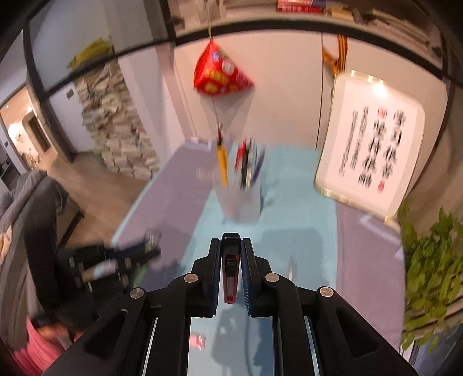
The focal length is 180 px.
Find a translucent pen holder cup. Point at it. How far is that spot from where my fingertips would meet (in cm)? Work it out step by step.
Where the fingertips would meet: at (231, 246), depth ≈ 12.9 cm
Translucent pen holder cup: at (240, 205), depth ≈ 26.9 cm
Ahead = object depth - fingertip depth = 26.9 - 12.9 = 14.0 cm
Right of the fingertips ≈ 1.4 cm
Down from the fingertips ≈ -2.5 cm
Total distance = √(ahead² + right² + down²) = √(14.0² + 1.4² + (-2.5)²) = 14.3 cm
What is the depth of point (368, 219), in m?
0.264
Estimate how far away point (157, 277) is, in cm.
26.4
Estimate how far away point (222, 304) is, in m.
0.225
